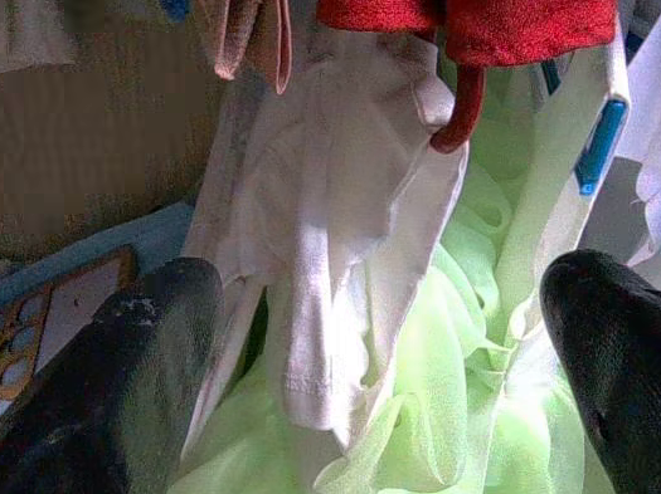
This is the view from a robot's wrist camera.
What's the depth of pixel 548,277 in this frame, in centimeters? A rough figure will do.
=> 10 centimeters, roughly.
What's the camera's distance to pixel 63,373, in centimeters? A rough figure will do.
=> Close to 6 centimeters.
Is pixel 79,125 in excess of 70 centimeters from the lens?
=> No
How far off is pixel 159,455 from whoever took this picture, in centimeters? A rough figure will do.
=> Its depth is about 7 centimeters.
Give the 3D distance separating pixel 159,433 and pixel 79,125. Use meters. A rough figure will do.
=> Looks like 0.48 meters.
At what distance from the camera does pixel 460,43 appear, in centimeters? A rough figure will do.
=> 9 centimeters, roughly.
